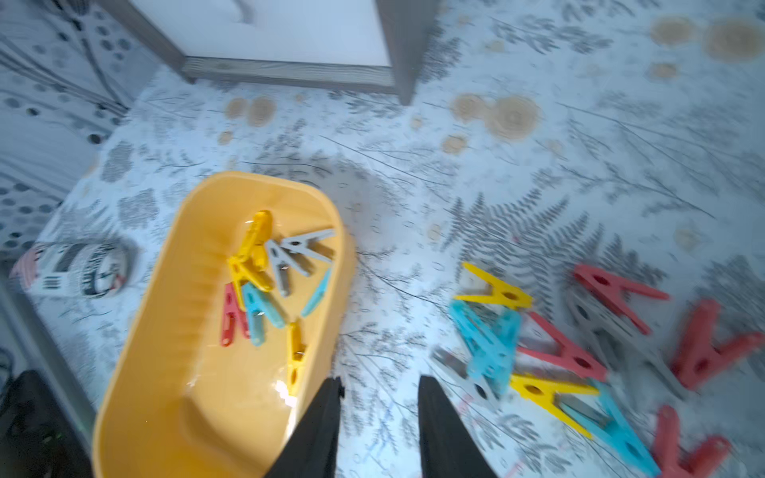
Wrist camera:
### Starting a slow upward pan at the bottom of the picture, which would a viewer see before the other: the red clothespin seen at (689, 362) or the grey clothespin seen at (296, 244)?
the red clothespin

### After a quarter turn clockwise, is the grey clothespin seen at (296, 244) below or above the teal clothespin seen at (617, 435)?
above

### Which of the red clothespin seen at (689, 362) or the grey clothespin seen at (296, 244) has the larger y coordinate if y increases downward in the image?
the red clothespin

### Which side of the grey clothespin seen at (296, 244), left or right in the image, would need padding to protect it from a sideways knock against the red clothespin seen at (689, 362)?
right

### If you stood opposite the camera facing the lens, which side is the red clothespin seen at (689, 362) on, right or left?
left

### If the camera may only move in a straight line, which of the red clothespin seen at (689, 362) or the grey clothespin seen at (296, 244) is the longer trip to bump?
the grey clothespin

